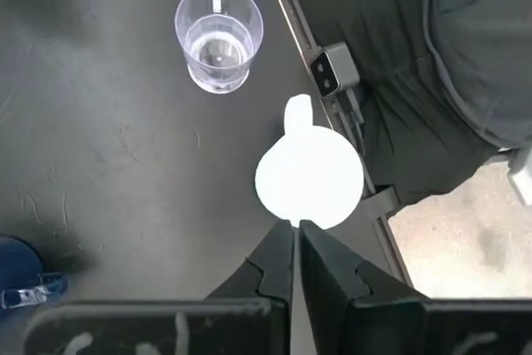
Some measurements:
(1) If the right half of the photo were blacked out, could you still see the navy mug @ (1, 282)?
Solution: yes
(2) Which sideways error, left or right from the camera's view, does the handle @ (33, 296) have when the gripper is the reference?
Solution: left
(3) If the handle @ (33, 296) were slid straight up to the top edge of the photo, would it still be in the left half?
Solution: yes
